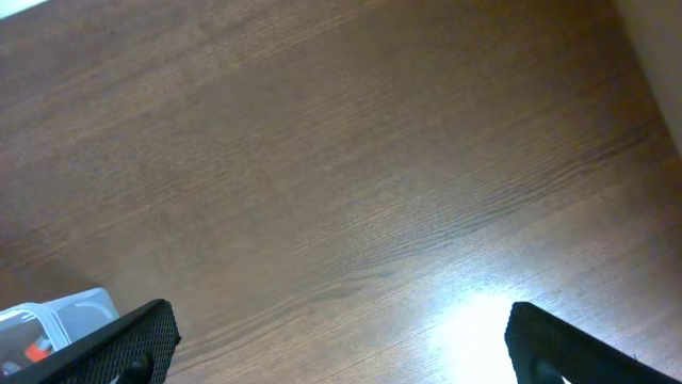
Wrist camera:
- how far away is the surface at (258, 107) from the camera in this shot
- around 38 cm
- What's the depth of the surface at (194, 273) in this frame?
- around 37 cm
- Looking at this photo, what's the depth of the surface at (207, 60)?
- around 37 cm
- In this picture, how far from the camera is the surface at (674, 162)?
- around 41 cm
- From the camera's point of view, is the surface at (58, 244) more than 80 cm away? Reply YES or NO.
- NO
- Camera distance of the surface at (314, 334)?
- around 38 cm
